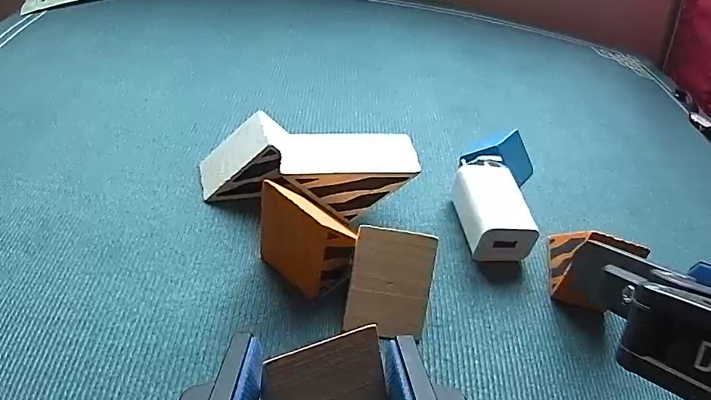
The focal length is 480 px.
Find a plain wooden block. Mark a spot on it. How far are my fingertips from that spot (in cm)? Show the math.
Where the fingertips would meet: at (318, 347), depth: about 13.1 cm
Plain wooden block: at (394, 261), depth: about 17.0 cm
Ahead = object depth - fingertip depth = 17.0 - 13.1 = 3.9 cm
Right of the fingertips: about 2.7 cm
Down from the fingertips: about -2.1 cm
Total distance = sqrt(ahead^2 + right^2 + down^2) = sqrt(3.9^2 + 2.7^2 + (-2.1)^2) = 5.2 cm
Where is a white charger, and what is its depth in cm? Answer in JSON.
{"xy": [501, 230], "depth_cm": 19.1}
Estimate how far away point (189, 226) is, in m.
0.200
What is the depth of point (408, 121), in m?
0.286
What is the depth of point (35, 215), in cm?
19.3
